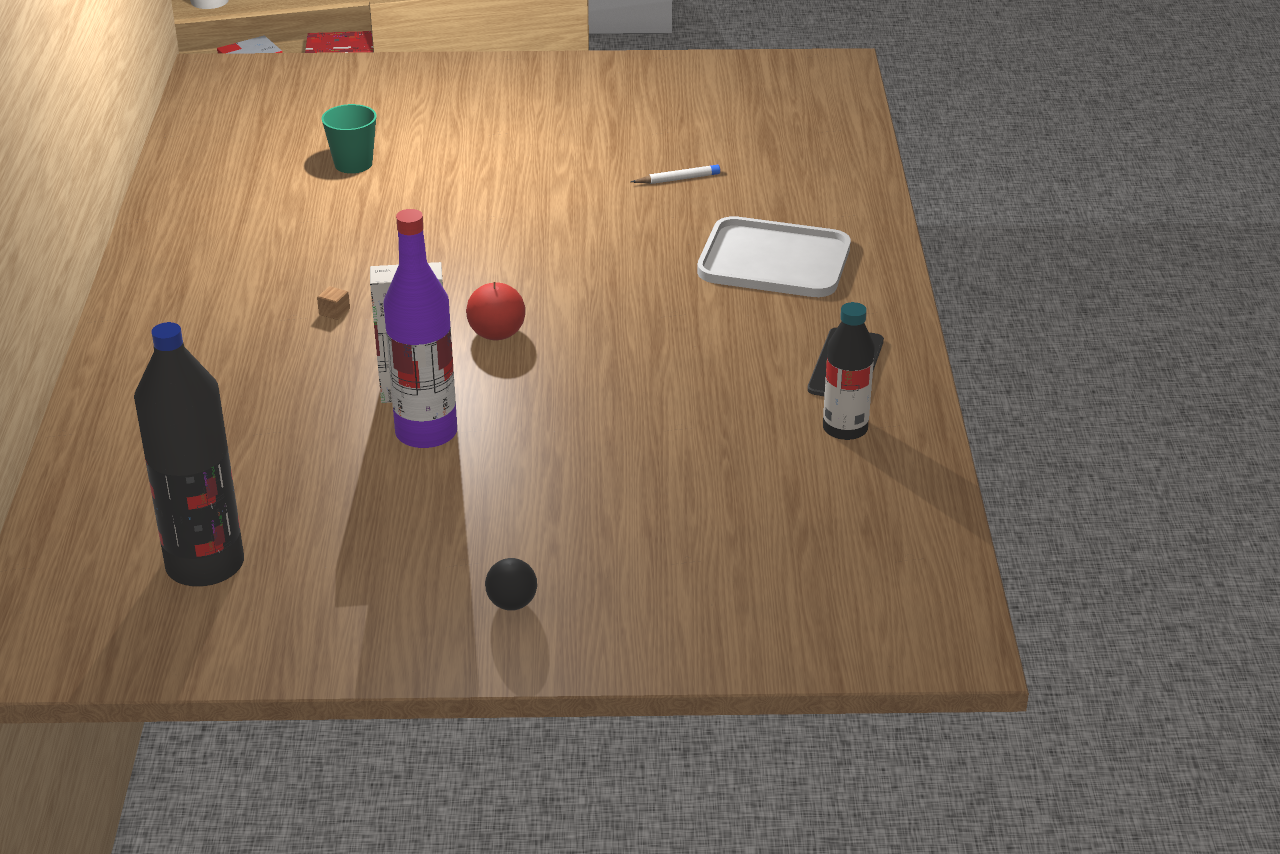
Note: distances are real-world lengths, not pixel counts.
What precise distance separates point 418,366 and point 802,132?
3.099ft

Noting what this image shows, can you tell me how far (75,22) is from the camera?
2698 millimetres

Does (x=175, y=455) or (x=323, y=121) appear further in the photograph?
(x=323, y=121)

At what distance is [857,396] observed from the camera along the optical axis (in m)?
2.45

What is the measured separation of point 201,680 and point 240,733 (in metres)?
0.91

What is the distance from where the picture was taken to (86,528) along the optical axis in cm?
235.5

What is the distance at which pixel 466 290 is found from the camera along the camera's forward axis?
2.76 metres

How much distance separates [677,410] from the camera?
8.324ft

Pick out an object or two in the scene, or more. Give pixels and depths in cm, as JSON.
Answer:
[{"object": "block", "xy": [333, 303], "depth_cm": 268.5}, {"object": "tray", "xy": [774, 256], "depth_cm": 282.0}]

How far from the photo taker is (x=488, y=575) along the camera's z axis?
87.42 inches

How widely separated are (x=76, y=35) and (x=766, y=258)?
3.159ft

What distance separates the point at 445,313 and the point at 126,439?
1.425ft

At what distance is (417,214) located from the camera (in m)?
2.33

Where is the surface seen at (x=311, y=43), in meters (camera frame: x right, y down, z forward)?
(-0.568, -0.663, 3.557)

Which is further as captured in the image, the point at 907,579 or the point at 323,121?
the point at 323,121

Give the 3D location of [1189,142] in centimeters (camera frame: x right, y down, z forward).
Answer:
(119.3, -61.8, 446.8)

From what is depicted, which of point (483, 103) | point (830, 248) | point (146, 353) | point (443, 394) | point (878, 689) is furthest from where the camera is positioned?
point (483, 103)

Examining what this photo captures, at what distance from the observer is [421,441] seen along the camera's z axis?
2.47 metres
